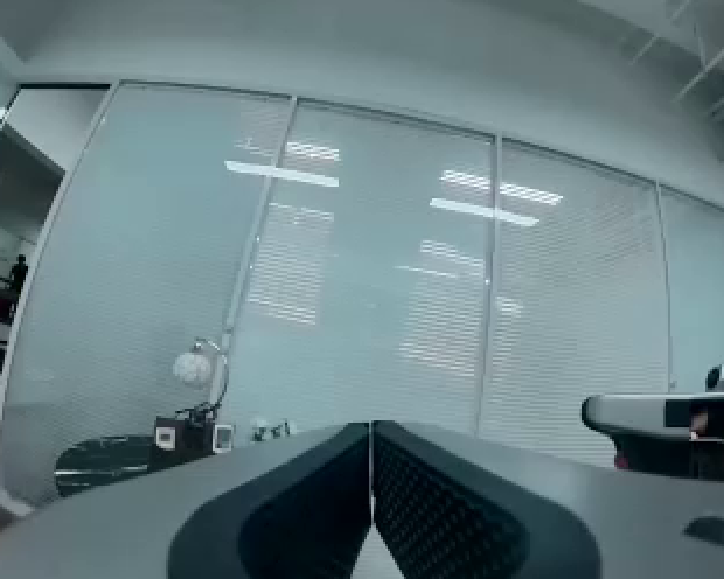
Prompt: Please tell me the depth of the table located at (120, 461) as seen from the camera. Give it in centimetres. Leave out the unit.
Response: 89.2

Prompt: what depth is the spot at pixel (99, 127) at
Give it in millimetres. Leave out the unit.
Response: 1580

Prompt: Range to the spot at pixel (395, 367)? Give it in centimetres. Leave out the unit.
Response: 144.5

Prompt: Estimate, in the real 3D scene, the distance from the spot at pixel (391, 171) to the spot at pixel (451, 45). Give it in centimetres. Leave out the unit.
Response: 98.6

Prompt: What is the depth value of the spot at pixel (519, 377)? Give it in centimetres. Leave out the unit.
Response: 145.8

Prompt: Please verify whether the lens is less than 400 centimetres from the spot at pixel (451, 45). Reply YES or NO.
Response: YES

